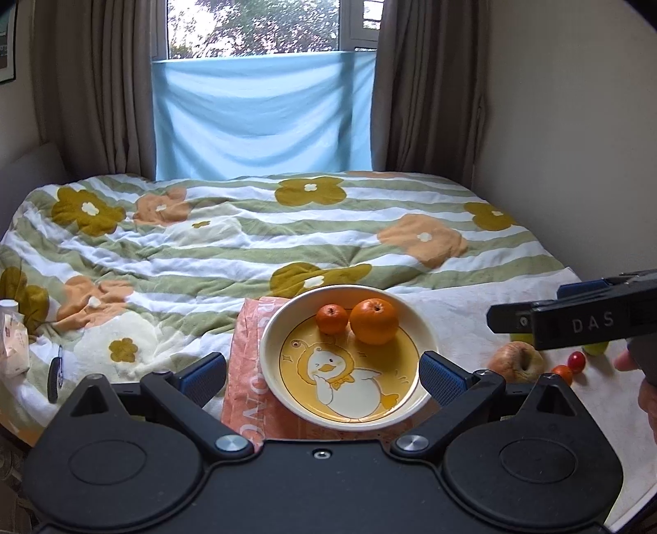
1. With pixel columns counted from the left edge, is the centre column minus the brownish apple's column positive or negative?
Negative.
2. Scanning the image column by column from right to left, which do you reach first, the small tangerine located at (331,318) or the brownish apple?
The brownish apple.
